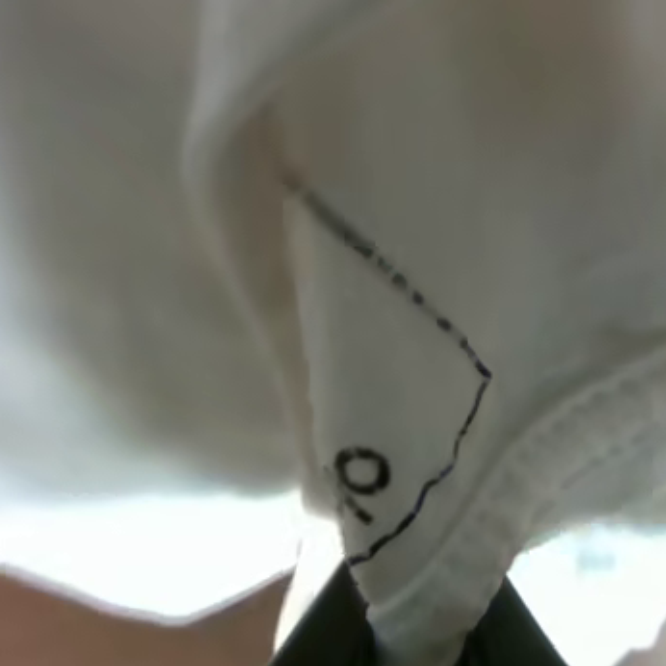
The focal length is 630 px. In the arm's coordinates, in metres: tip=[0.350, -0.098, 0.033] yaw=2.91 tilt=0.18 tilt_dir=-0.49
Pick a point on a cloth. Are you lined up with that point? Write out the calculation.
Cloth: pixel (541, 301)
Going straight down, the gripper lands at: (442, 423)
Offset right in the picture: about 0.018 m
Offset up in the picture: about 0.031 m
Picture right, in the arm's axes = (cos(yaw), sin(yaw)) = (cos(2.91), sin(2.91)) = (-0.973, 0.230)
Picture up, in the arm's axes = (-sin(yaw), cos(yaw)) = (-0.230, -0.973)
Move = offset right * picture right + offset up * picture up = 0.018 * (-0.973, 0.230) + 0.031 * (-0.230, -0.973) = (-0.025, -0.026) m
New position = tip + move = (0.350, -0.098) + (-0.025, -0.026) = (0.325, -0.124) m
Distance to move = sqrt((-0.025)^2 + (-0.026)^2) = 0.036 m
Lined up (within 0.02 m)? 0.036 >= 0.02, so no
